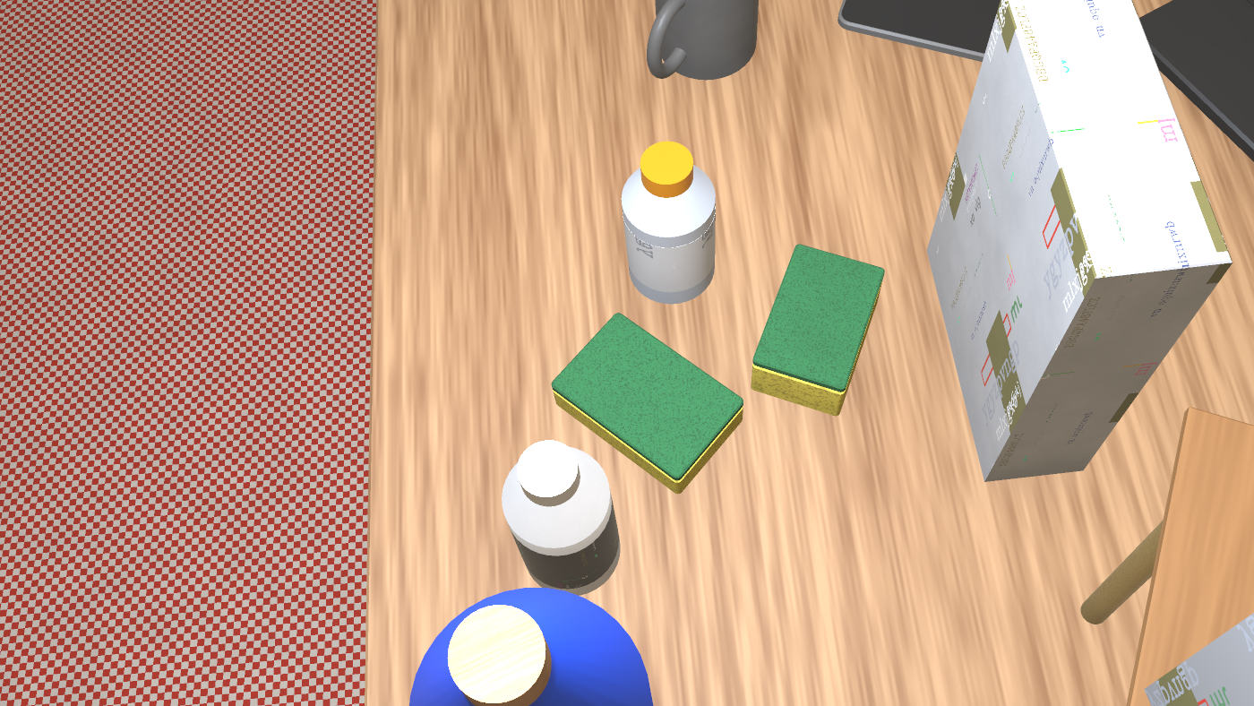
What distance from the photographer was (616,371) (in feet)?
2.41

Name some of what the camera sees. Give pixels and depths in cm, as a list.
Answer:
- sponge [816, 329]: 72.6 cm
- mug [702, 38]: 82.9 cm

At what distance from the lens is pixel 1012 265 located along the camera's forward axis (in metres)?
0.62

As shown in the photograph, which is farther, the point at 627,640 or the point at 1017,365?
the point at 1017,365

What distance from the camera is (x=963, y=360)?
28.90 inches

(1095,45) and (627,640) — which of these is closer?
(627,640)

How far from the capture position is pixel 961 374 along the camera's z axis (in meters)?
0.74

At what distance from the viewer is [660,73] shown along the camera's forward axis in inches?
32.46

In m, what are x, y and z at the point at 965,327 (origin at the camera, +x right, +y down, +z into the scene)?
(0.197, -0.015, 0.722)

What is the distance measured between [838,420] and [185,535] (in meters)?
1.22

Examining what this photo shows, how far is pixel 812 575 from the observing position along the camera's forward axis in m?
0.70

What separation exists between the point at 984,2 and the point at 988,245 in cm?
29.5

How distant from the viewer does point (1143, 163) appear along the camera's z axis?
538mm

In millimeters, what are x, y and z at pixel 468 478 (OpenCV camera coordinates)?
(-94, 75, 739)

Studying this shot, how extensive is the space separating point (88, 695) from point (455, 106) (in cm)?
111.7

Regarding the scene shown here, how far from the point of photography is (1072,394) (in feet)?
2.03

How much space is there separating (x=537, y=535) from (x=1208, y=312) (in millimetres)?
442

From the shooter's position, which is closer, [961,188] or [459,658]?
[459,658]
